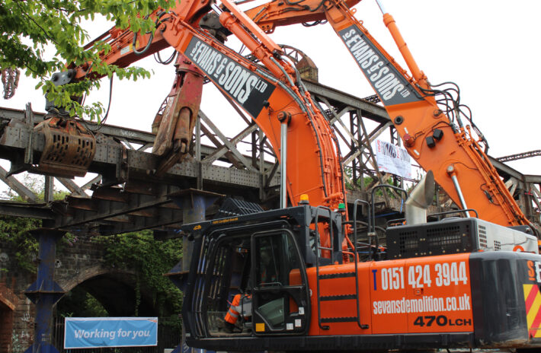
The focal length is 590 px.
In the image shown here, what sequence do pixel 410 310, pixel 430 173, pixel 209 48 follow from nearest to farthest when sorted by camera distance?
pixel 410 310 → pixel 430 173 → pixel 209 48

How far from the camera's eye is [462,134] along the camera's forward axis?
9.43 metres

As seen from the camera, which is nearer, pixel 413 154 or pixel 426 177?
pixel 426 177

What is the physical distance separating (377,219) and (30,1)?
39.7ft

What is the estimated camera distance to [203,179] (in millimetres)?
14359

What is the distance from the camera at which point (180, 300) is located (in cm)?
2320

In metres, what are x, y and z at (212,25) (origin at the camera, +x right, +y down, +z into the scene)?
(-1.25, -3.26, 12.69)

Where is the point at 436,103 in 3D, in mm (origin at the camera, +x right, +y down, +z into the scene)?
(2805, -1239, 9930)

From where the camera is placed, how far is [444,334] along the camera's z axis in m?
5.17

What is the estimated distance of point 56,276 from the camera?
67.1ft

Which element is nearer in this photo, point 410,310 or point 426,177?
point 410,310

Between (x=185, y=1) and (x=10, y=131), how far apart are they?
4497 millimetres

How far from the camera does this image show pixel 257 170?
1688 centimetres

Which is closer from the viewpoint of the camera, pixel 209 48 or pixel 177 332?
pixel 209 48

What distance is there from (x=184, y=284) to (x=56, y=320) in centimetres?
1062

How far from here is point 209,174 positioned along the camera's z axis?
14.5 metres

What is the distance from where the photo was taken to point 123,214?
16484 mm

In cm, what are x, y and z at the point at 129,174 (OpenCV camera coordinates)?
(-333, -4, 1391)

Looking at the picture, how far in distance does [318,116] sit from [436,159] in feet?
6.79

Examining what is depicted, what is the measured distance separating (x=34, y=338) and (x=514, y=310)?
13926mm

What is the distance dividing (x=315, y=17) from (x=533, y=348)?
7885 mm

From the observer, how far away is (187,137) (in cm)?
1312

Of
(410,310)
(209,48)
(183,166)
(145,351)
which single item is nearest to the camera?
(410,310)
